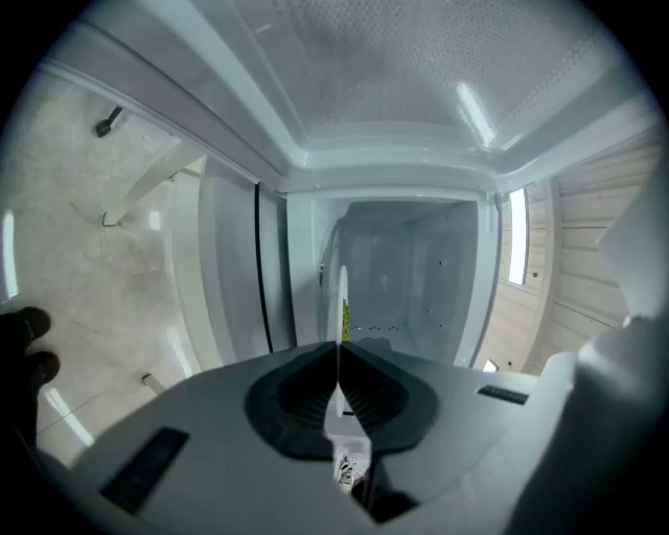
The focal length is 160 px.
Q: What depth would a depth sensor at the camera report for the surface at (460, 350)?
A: 152 mm
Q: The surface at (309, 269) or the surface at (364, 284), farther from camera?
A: The surface at (364, 284)
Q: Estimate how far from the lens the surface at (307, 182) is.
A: 129 mm
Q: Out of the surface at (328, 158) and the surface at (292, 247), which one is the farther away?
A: The surface at (292, 247)
